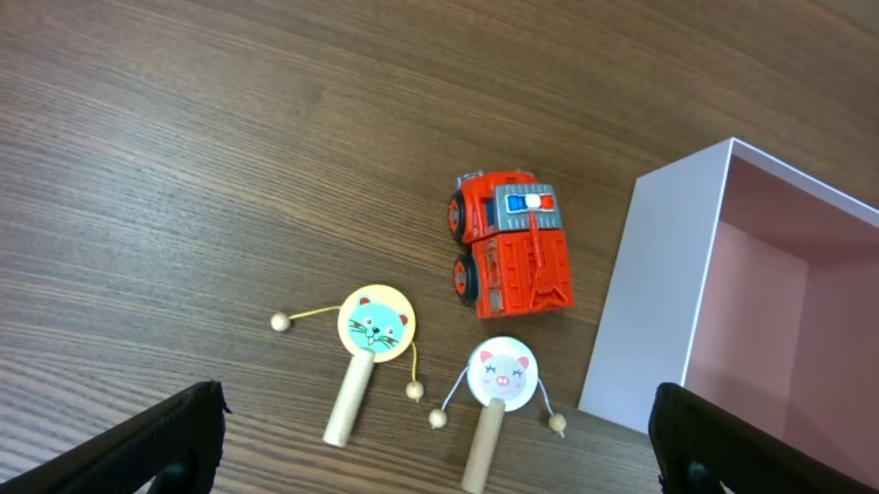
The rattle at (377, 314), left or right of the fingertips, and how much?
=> left 1.6 in
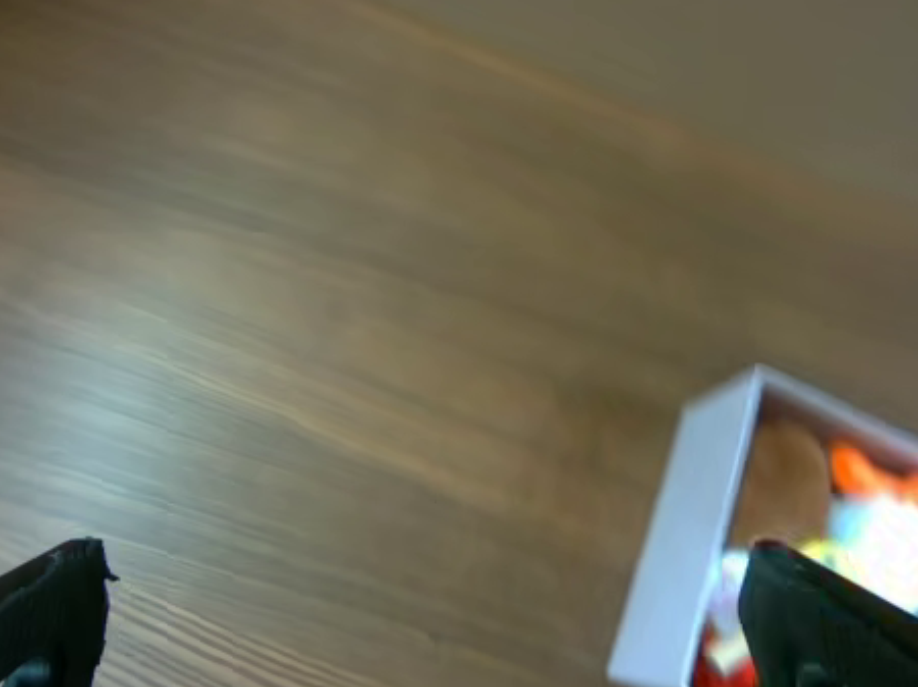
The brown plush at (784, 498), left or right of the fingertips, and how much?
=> right 8.0 in
